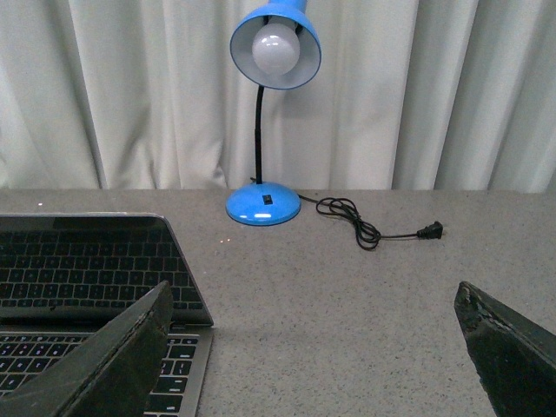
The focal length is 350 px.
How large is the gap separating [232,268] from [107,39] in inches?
17.37

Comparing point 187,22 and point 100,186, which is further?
point 100,186

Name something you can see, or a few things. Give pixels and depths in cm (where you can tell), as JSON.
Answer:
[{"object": "loose black cord", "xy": [365, 228]}, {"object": "blue desk lamp", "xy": [265, 203], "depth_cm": 61.9}]

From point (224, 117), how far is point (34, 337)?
455 millimetres

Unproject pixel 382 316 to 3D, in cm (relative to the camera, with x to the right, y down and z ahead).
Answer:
(12.8, 12.7, 42.2)

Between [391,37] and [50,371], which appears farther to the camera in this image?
[391,37]

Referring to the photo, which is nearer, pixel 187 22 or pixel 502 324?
pixel 502 324

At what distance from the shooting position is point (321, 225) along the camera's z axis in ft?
1.984

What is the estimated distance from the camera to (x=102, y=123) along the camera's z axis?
651 mm

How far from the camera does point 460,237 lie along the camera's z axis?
1.875 feet

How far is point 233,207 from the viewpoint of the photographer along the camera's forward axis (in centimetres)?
63.3

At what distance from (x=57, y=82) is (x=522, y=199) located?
0.908 m

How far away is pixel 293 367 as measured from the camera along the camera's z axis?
0.361 metres

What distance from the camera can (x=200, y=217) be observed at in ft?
2.079

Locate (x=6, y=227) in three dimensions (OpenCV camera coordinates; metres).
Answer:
(-0.198, 0.011, 0.250)

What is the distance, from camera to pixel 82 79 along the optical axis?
24.63 inches

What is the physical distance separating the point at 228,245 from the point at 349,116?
13.23 inches

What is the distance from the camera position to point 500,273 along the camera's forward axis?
0.494 metres
